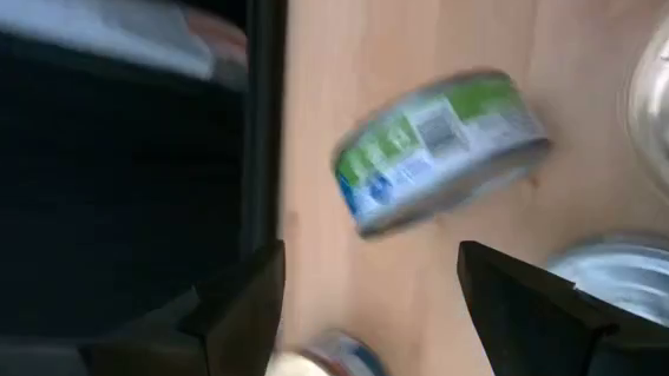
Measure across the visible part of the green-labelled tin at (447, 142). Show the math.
True span ≈ 7.3 cm
Edge pixels: (340, 187), (527, 110)
Apparent span = sqrt((527 - 340)^2 + (187 - 110)^2) = 202 px
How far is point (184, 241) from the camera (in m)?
1.136
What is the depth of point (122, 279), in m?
0.985
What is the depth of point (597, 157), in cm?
16.3
